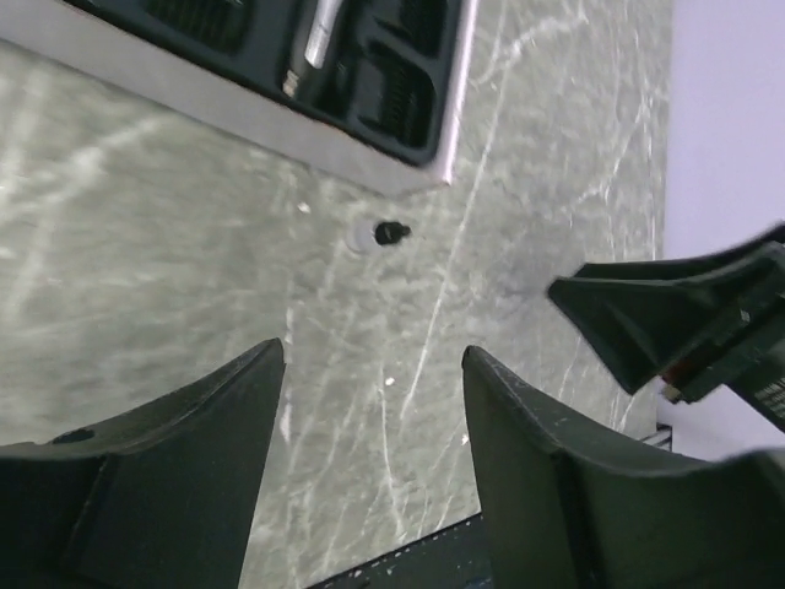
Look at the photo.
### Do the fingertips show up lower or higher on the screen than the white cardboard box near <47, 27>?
In the photo, the fingertips appear lower than the white cardboard box near <47, 27>.

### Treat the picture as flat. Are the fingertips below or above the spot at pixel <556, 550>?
The fingertips appear above the spot at pixel <556, 550> in the picture.

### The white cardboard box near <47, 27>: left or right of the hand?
The lateral correction needed for the white cardboard box near <47, 27> is to the left.

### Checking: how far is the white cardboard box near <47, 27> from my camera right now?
Looking through the camera, the white cardboard box near <47, 27> is about 8 inches away.

